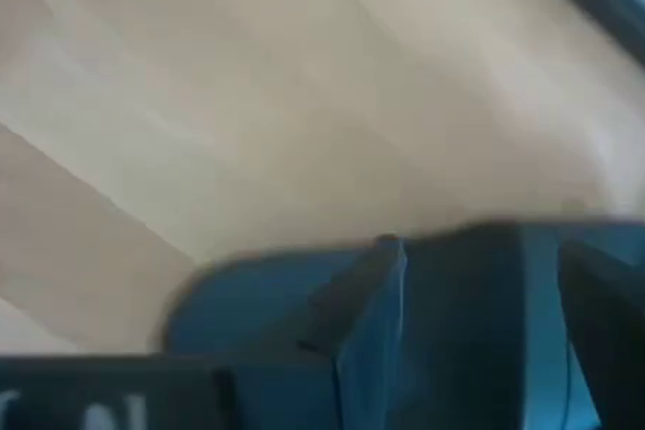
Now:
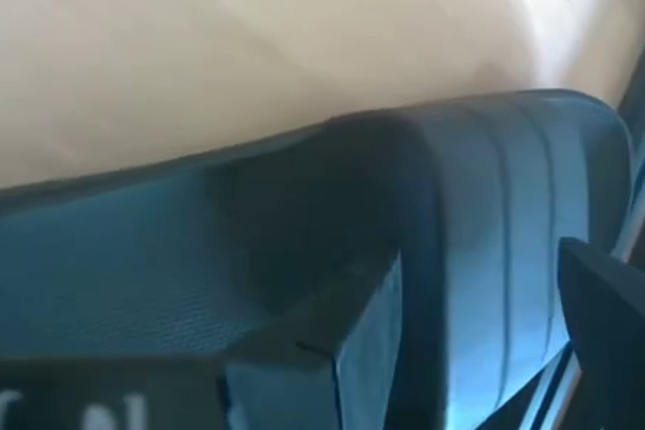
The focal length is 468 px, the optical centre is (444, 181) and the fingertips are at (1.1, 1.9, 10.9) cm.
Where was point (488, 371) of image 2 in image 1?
[554, 409]
